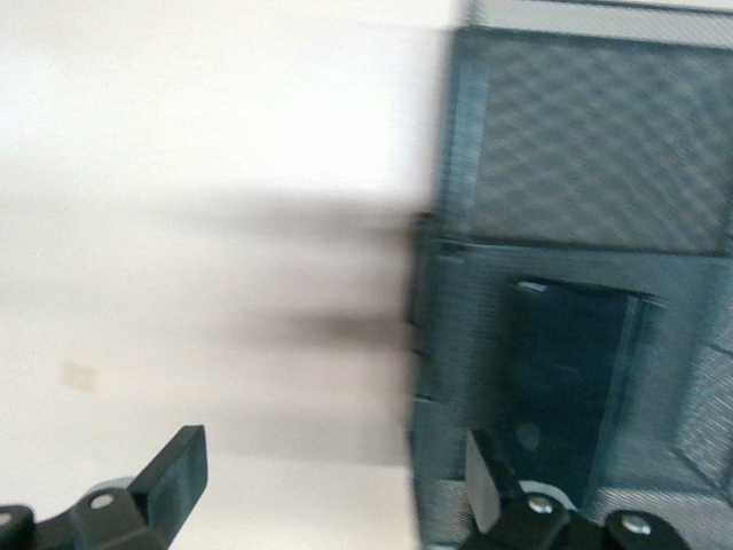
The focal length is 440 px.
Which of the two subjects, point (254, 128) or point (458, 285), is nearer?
point (458, 285)

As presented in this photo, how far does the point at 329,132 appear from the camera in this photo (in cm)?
33.6

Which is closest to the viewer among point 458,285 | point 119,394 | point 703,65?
point 458,285

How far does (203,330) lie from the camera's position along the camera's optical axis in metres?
0.370

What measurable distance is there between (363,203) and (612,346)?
0.200m

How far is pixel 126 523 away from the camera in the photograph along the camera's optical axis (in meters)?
0.098

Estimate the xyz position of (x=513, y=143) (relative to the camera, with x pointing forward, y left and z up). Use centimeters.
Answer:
(33.7, -11.0, 10.1)

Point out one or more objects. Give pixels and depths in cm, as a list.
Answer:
- slim black phone [569,384]: 23.9 cm

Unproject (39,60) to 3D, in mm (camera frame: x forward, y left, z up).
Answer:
(323, 242, 159)

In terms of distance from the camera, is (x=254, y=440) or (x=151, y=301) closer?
(x=151, y=301)

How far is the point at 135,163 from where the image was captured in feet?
1.114

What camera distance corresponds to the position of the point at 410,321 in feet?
1.214

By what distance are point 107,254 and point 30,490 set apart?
24.0cm

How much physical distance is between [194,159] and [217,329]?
0.452 ft

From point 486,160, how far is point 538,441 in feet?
0.666

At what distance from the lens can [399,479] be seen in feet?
1.326

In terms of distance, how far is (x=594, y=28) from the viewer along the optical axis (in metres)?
0.321

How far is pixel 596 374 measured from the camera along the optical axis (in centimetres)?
23.5
